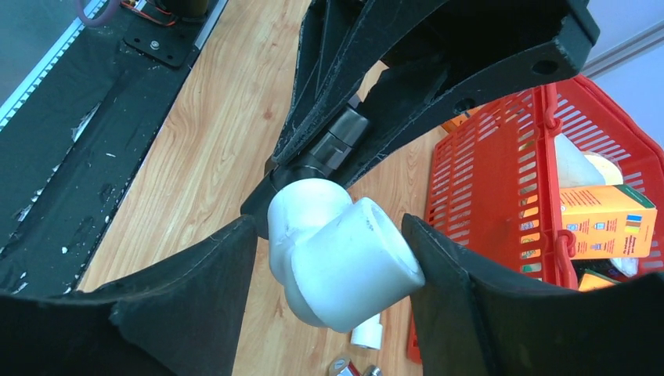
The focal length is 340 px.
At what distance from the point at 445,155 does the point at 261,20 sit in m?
0.377

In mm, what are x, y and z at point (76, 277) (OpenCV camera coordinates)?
(-238, 86, 313)

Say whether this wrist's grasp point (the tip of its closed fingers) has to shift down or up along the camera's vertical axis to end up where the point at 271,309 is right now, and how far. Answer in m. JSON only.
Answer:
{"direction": "down", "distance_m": 0.127}

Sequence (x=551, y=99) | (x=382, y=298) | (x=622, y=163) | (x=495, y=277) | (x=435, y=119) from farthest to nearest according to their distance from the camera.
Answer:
(x=622, y=163), (x=551, y=99), (x=435, y=119), (x=382, y=298), (x=495, y=277)

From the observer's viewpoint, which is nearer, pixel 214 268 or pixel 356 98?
pixel 214 268

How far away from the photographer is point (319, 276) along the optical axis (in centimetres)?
10.0

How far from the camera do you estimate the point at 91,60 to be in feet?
1.238

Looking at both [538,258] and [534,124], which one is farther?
[534,124]

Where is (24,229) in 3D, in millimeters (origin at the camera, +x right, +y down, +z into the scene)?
(-278, 39, 304)

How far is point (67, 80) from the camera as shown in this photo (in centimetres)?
35.9

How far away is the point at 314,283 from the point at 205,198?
0.330 m

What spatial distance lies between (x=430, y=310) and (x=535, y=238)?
334 millimetres

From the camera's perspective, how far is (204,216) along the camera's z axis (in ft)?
1.284

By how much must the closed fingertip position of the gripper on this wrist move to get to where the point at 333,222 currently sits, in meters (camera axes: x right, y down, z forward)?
(0.008, -0.006, -0.041)

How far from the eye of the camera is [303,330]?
0.406 meters

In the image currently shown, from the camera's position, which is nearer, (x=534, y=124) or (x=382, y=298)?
(x=382, y=298)

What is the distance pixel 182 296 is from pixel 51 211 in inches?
13.58

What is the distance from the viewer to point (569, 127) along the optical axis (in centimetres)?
53.8

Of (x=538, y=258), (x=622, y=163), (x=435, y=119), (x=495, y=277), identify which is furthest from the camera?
(x=622, y=163)

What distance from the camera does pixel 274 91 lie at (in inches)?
19.66

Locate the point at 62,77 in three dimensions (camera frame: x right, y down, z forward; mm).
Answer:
(-287, -117, 358)

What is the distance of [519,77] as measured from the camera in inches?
4.85

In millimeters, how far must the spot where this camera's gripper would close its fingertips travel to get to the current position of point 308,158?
33

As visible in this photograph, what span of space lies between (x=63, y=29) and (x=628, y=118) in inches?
30.57

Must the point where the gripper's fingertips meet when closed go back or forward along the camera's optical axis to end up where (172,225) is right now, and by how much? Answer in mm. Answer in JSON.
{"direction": "forward", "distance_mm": 222}

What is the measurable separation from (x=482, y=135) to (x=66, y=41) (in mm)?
552

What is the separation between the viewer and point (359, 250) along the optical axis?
0.315 feet
